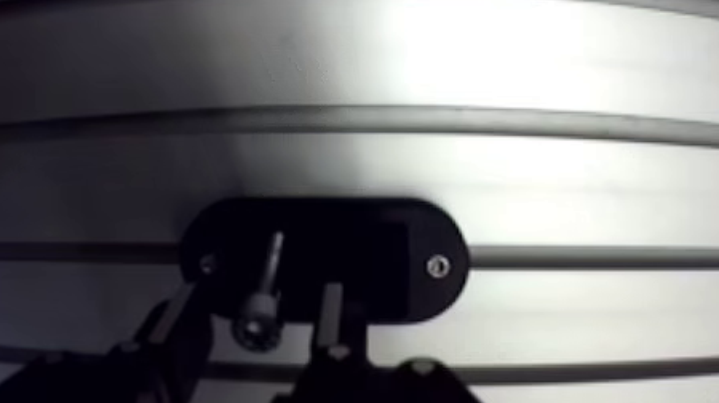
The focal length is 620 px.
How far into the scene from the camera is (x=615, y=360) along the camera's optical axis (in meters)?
0.23

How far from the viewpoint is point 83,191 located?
0.22m

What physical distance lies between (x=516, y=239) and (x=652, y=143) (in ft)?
0.21

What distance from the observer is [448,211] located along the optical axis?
0.22 meters

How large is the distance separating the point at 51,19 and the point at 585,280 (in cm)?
22.7

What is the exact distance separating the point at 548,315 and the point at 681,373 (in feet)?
0.24

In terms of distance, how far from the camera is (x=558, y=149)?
210 mm

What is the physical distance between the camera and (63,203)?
22.2cm

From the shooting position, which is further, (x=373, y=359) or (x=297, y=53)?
(x=373, y=359)

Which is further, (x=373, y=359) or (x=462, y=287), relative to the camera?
(x=373, y=359)

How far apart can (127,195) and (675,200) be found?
0.21m

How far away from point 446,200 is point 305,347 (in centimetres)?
7.8

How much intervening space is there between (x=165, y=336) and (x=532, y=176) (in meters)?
0.14

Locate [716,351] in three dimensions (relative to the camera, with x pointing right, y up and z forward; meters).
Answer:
(0.155, -0.062, 0.227)

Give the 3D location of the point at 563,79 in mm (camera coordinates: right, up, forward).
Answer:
(71, 44, 204)

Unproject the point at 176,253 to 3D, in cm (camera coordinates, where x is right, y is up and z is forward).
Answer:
(-7.1, -2.0, 23.0)

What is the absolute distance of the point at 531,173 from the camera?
0.21m

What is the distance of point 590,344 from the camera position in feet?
0.75

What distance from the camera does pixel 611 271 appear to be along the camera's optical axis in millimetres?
221

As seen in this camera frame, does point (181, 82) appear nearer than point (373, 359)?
Yes

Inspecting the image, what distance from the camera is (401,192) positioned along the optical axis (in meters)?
0.22
